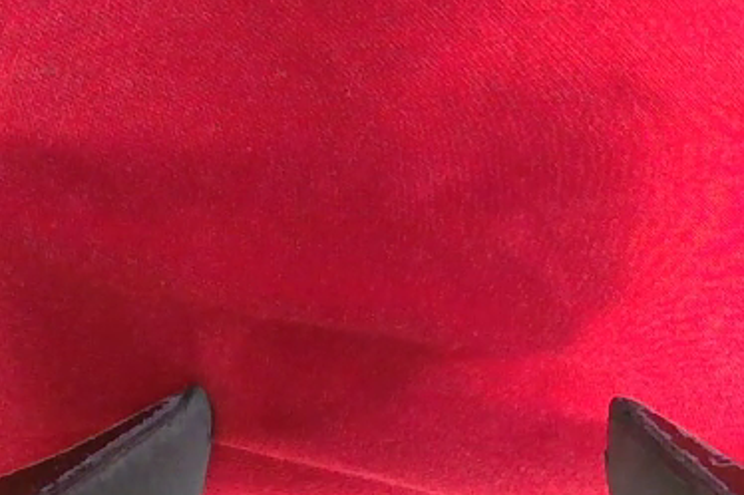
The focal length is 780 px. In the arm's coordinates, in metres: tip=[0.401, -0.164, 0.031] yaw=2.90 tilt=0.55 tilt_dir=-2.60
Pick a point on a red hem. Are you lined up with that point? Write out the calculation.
Red hem: at (398, 492)
Spot straight below the gripper: (374, 366)
Gap right in the image ≈ 0.005 m
Gap up in the image ≈ -0.036 m
Image right, in the arm's axes = (cos(yaw), sin(yaw)) = (cos(2.90), sin(2.90)) = (-0.971, 0.239)
Image up, in the arm's axes = (-sin(yaw), cos(yaw)) = (-0.239, -0.971)
Move = gap right * image right + gap up * image up = 0.005 * (-0.971, 0.239) + (-0.036) * (-0.239, -0.971) = (0.004, 0.036) m
New position = tip + move = (0.401, -0.164) + (0.004, 0.036) = (0.405, -0.128) m
Length of the move = sqrt(0.004^2 + 0.036^2) = 0.036 m
Lined up (within 0.02 m)? 0.036 >= 0.02, so no
